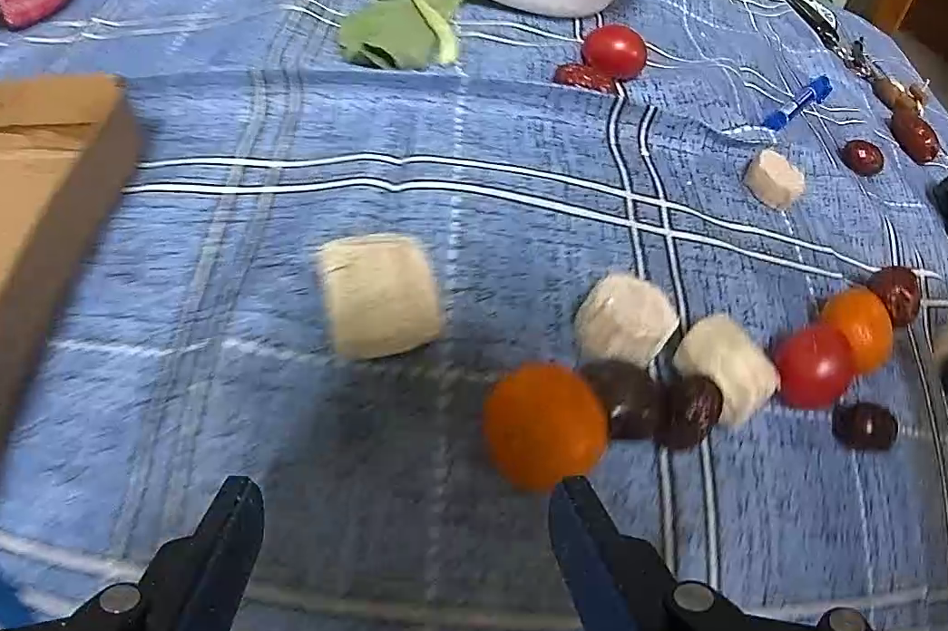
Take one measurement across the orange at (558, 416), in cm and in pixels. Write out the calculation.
Physical size ≈ 3.1 cm
Edge pixels: (487, 448), (598, 399)
Size in the image = √((598 − 487)² + (448 − 399)²) = 121 px
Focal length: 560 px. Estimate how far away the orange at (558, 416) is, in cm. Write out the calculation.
Distance from the camera = focal length × physical size ÷ size in the image = 560 × 3.1 ÷ 121 = 14.3 cm
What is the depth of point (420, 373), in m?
0.164
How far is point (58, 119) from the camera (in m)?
0.190
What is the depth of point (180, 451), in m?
0.148
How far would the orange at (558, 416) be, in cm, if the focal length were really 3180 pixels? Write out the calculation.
Distance from the camera = focal length × physical size ÷ size in the image = 3180 × 3.1 ÷ 121 = 81.5 cm
